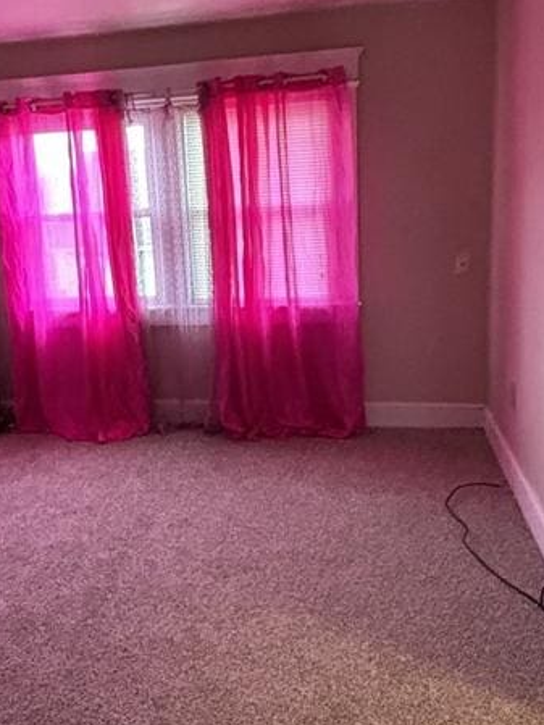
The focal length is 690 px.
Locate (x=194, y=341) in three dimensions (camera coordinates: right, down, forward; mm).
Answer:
(-470, -129, 4134)

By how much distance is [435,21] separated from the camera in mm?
3585

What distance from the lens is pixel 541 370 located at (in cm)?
278

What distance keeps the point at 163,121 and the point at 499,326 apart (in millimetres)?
2120

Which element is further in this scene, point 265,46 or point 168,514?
point 265,46

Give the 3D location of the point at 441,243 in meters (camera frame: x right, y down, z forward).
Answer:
(0.92, -0.66, 3.86)

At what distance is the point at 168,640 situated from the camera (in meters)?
2.26

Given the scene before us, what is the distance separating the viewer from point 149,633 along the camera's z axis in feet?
7.51

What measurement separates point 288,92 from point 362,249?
3.06 feet

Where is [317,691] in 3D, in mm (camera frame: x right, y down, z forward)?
(123, 934, 2035)

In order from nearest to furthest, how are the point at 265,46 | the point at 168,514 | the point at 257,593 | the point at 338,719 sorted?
the point at 338,719
the point at 257,593
the point at 168,514
the point at 265,46

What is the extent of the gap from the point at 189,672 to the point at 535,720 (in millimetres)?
954

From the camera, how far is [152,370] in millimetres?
4228

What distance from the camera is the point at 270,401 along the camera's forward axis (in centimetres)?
401

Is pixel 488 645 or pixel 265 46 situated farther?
pixel 265 46

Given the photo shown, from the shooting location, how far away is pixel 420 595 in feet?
8.17

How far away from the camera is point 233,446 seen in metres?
3.89

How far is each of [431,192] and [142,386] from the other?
1.96 meters

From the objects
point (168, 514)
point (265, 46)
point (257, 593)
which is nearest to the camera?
point (257, 593)

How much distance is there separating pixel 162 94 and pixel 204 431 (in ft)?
6.37

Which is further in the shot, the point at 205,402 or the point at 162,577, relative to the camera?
the point at 205,402

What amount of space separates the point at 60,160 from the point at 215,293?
1.18 m

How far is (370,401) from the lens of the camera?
4111mm
